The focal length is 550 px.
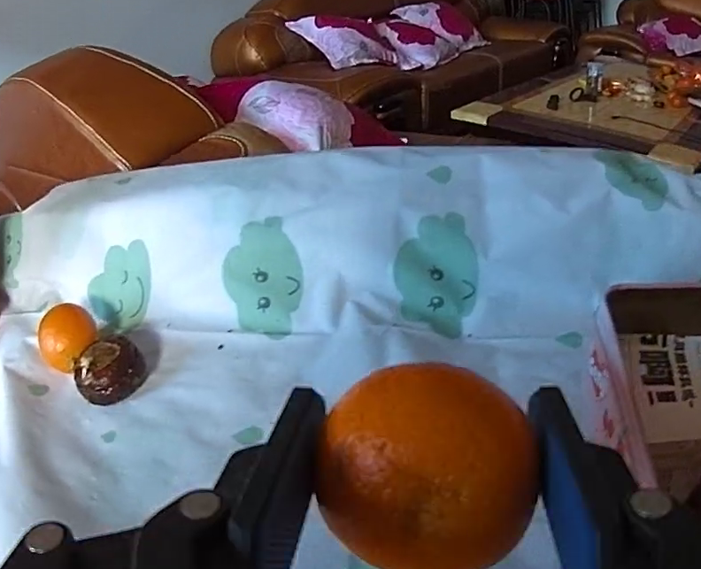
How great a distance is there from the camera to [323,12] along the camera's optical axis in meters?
2.469

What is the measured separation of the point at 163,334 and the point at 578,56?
3492mm

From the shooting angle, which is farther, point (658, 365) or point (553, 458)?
point (658, 365)

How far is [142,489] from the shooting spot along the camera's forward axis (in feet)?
0.668

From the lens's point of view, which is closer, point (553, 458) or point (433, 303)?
point (553, 458)

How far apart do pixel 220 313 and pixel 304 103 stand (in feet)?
3.625

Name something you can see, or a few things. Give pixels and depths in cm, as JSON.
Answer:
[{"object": "dark brown fruit", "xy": [109, 370], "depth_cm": 24.4}]

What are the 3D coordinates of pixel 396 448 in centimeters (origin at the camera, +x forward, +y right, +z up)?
(9.2, 0.8, -2.9)

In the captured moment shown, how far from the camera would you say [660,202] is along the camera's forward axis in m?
0.247

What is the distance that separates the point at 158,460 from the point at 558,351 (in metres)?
0.191

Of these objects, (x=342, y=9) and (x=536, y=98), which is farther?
(x=342, y=9)

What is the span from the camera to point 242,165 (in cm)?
31.5

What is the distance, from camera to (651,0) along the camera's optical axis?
2999 millimetres

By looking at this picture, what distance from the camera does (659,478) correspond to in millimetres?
174

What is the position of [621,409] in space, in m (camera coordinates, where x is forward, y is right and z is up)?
(0.160, 0.089, -0.042)

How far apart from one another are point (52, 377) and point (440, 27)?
289.1cm

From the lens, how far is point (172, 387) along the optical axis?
256mm

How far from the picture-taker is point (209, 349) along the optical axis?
0.906 feet
